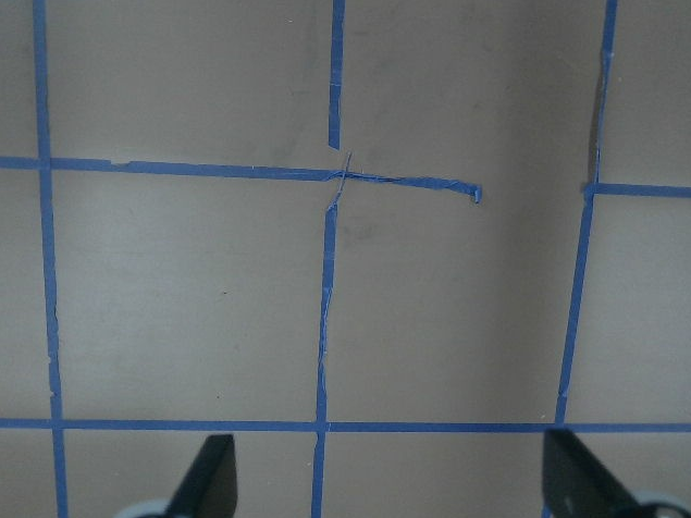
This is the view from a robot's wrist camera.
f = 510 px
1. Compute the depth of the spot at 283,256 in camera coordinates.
Approximately 44.9 cm
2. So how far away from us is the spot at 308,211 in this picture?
Approximately 44.4 cm
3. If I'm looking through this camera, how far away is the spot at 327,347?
Approximately 46.7 cm
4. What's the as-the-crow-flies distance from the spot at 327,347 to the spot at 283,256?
Approximately 9.4 cm
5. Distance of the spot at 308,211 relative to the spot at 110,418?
Approximately 26.4 cm
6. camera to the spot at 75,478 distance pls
Approximately 47.2 cm
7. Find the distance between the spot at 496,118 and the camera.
Approximately 44.1 cm
